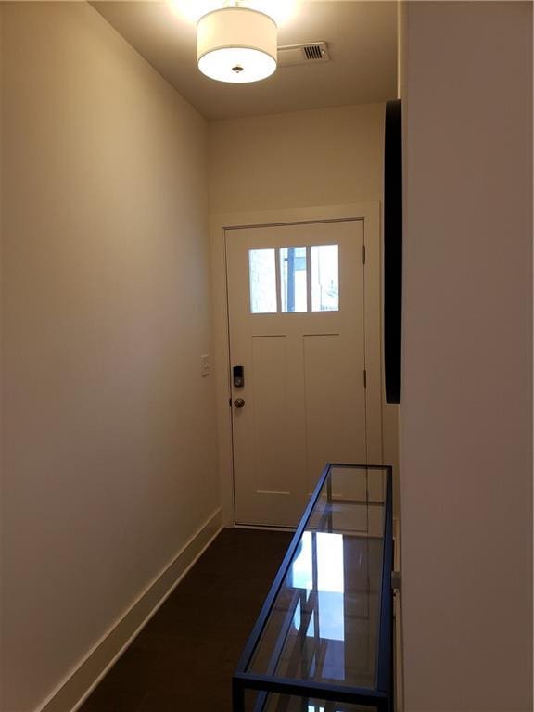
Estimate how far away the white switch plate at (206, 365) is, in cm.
344.1
